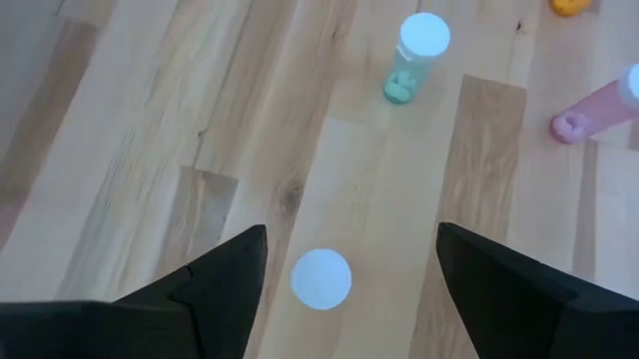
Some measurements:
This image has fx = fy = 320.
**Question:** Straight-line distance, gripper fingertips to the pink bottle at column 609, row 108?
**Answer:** About 17.7cm

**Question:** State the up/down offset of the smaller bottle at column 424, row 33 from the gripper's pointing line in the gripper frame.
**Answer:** 7.1cm up

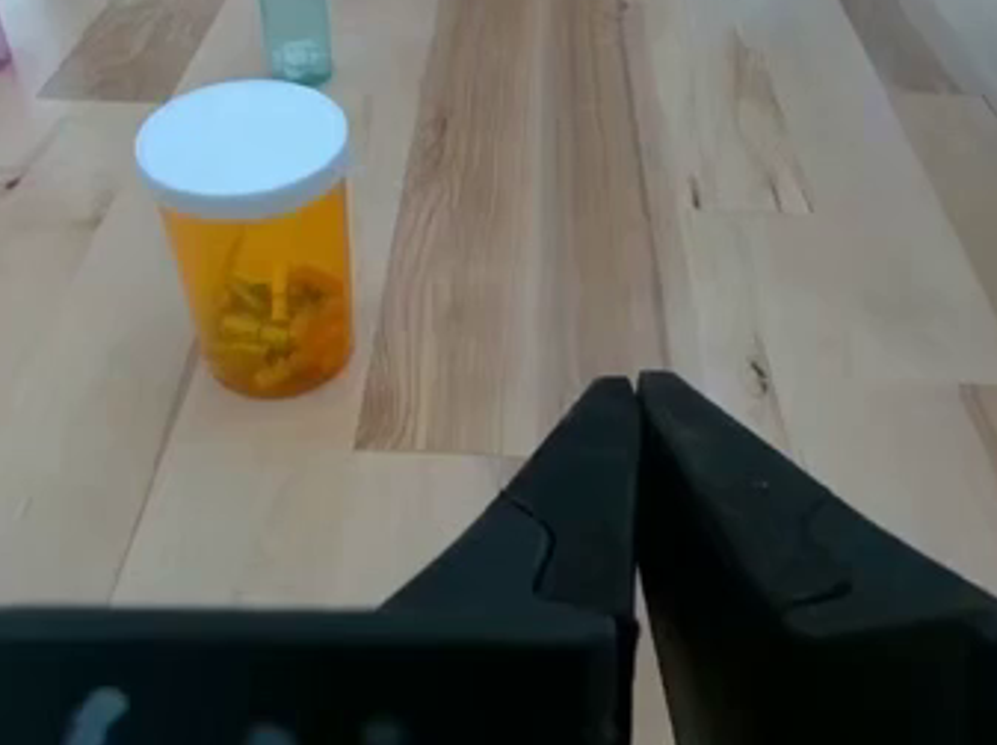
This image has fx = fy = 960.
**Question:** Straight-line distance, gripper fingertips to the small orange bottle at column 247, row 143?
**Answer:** About 12.9cm

